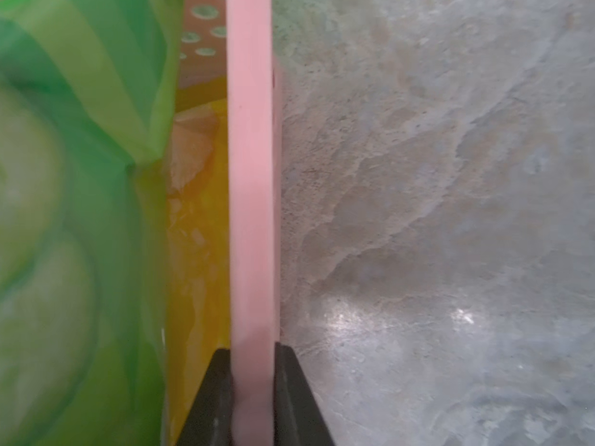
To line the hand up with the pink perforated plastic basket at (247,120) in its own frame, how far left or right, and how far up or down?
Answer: left: 0.2 cm, then up: 6.5 cm
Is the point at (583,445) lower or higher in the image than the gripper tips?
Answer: lower
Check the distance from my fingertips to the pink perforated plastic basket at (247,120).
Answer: 6.6 cm
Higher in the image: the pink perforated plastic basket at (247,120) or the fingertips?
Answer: the pink perforated plastic basket at (247,120)
